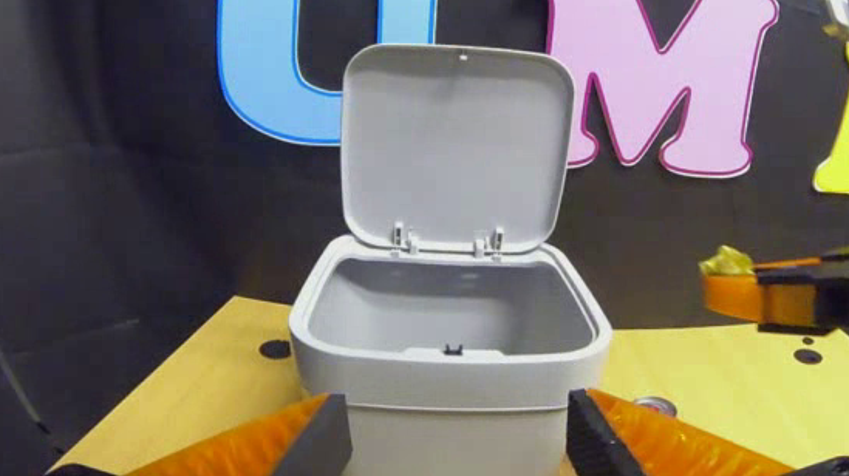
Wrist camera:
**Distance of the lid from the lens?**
Roughly 41 centimetres.

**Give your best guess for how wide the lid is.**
Roughly 20 centimetres.

